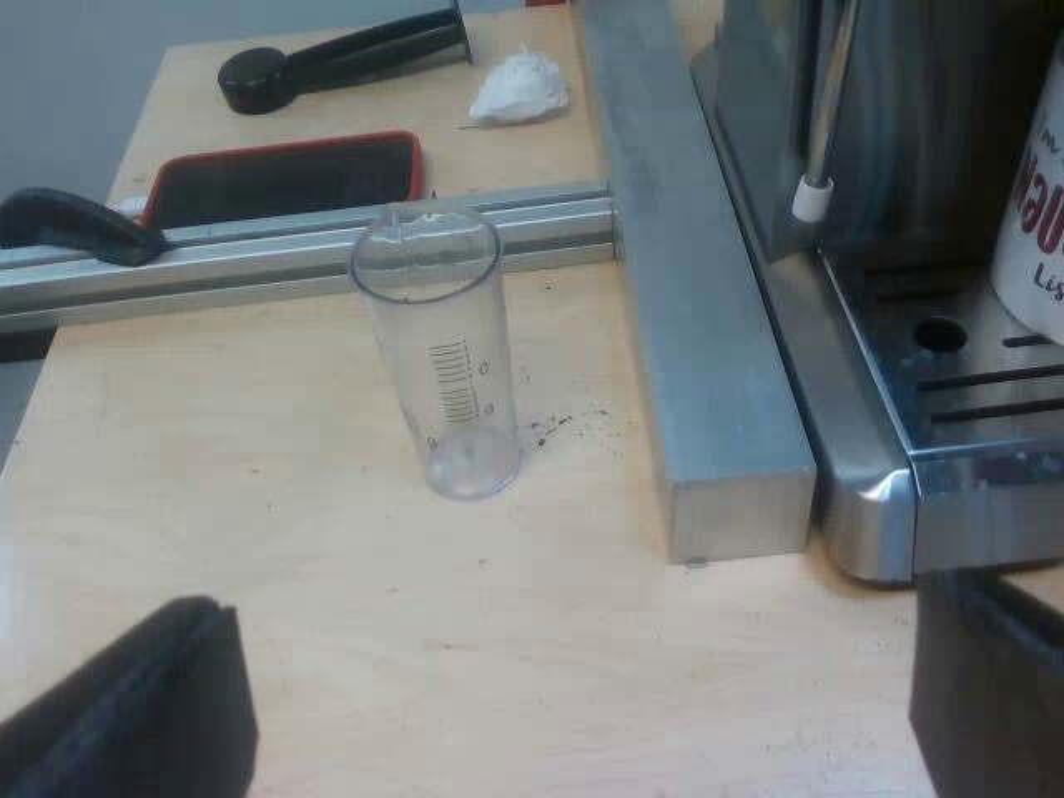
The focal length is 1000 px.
Q1. A vertical line sweeps across the photo from right to left. Which does it reach last, the white mug or the metal bar?
A1. the metal bar

Q2. If the image were rotated by two quarter turns, would the white mug sit on the left or right?
A2. left

Q3. Suppose a toy car drives from the espresso machine at column 905, row 117 straight to the photo's left side. Does it have to cross the middle of the photo?
A3. yes

Q4. A box must be placed so both the crumpled white tissue and the metal bar are to its right in the image. Which one should it sit just beside, the crumpled white tissue or the metal bar?
A4. the crumpled white tissue

